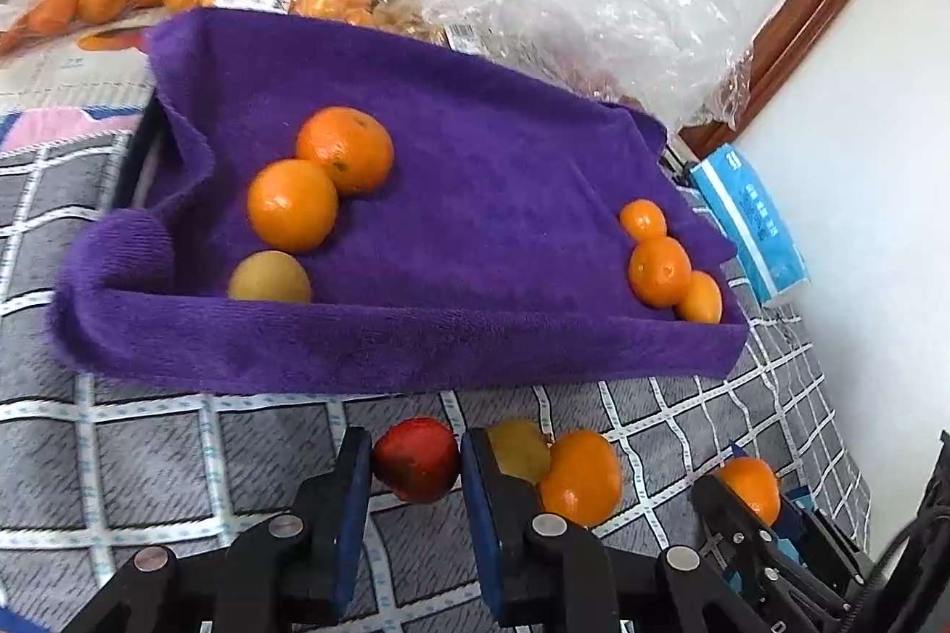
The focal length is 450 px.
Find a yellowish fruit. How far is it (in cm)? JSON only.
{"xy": [518, 449], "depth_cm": 14.1}
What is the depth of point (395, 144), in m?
0.222
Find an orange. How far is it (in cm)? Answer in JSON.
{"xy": [581, 477], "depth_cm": 14.0}
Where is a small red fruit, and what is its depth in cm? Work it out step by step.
Location: (416, 461)
Edges: (416, 417), (416, 503)
Size in the image = 503 - 417 = 86 px
True size: about 2.4 cm
Distance = focal length * true size / size in the image = 450 * 2.4 / 86 = 12.6 cm
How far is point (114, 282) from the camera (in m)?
0.097
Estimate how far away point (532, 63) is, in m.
0.306
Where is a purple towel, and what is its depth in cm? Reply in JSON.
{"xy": [459, 172], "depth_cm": 22.9}
